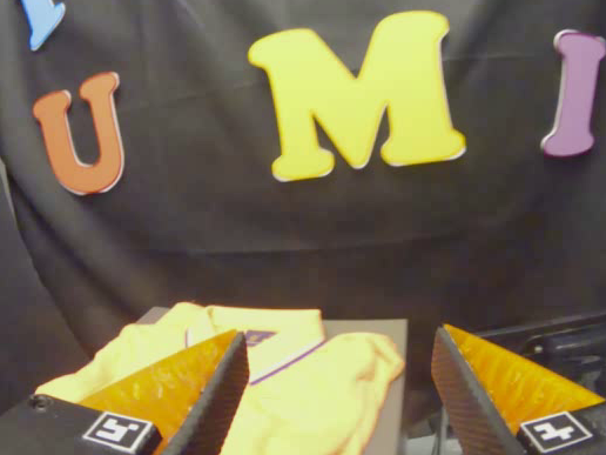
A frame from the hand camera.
If I'm looking through this camera, how far away is point (180, 223) (millimeters)? Spell it out.

Nine hundred six millimetres.

If you measured from the camera, how much farther would point (135, 253) be than point (576, 17) (millimeters)? Spell it out.

Four hundred eighty-nine millimetres.

Say the depth of point (190, 441). I need it in millimeters. Spell it out.

Seventy-seven millimetres.

Which is more close to camera, point (180, 186) or point (437, 115)?

Point (437, 115).

How far from the camera would you say point (556, 118) is (millimeters)? Spell it out.

Six hundred two millimetres.

What distance is there between point (437, 115) and point (576, 17) (millimeters)? Spell it out.

Four hundred eight millimetres.

Point (180, 186) from point (180, 223), distance (millimeters)? Spell it out.

One hundred ten millimetres.

